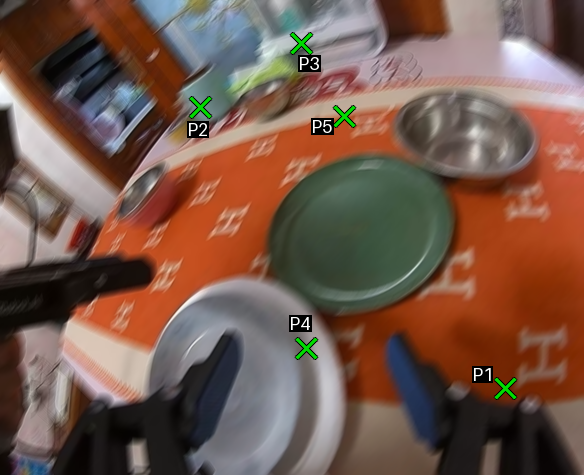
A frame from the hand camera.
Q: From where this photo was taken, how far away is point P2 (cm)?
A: Approx. 57.9 cm.
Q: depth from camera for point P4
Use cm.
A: Approx. 19.2 cm.
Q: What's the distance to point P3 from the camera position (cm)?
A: Approx. 49.3 cm.
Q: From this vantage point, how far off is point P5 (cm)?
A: Approx. 38.3 cm.
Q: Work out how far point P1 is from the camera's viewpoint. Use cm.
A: Approx. 12.4 cm.
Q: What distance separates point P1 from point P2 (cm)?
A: Approx. 72.3 cm.
